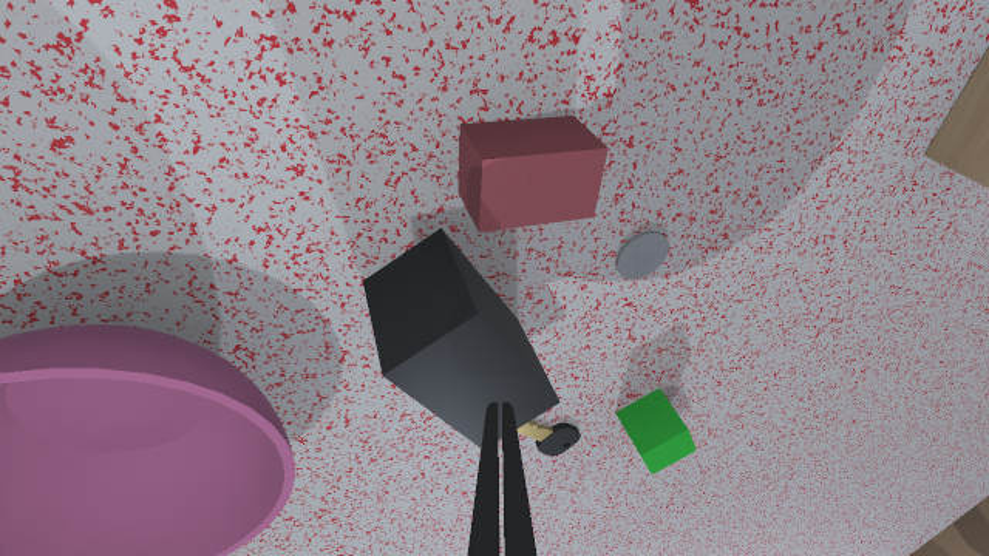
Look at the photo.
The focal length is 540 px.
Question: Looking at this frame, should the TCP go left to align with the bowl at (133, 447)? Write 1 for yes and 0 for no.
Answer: 1

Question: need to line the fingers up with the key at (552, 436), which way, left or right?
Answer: right

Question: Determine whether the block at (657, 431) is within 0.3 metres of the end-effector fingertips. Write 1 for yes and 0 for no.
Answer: 1

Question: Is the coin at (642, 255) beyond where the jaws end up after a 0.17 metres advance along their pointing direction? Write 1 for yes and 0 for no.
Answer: 0

